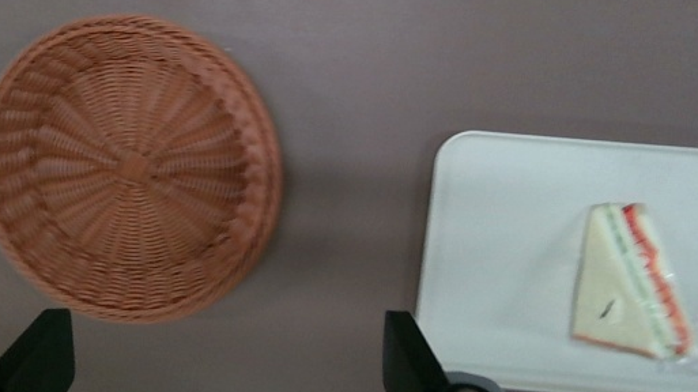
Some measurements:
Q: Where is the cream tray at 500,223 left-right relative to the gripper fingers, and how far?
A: 24.4 centimetres right.
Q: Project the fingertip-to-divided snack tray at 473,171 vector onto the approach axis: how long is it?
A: Not in view.
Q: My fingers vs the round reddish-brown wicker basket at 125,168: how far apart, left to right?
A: 13.3 centimetres left.
